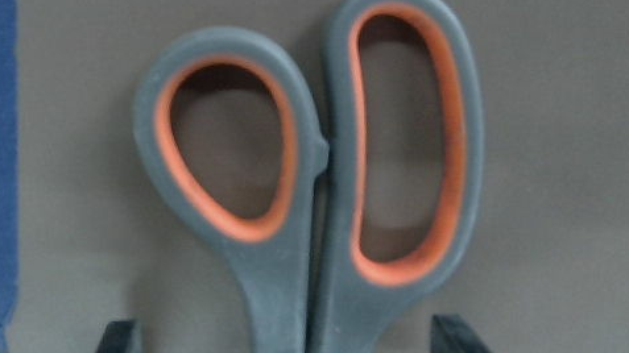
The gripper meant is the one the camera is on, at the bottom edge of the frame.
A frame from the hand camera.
How far should you strafe to line up with the scissors located at (306,253)? Reply in plain English.
=> 0.4 centimetres to the right to line up with the scissors located at (306,253).
Estimate the camera's range to the scissors located at (306,253). Tell me briefly.
=> Depth: 14.0 centimetres.
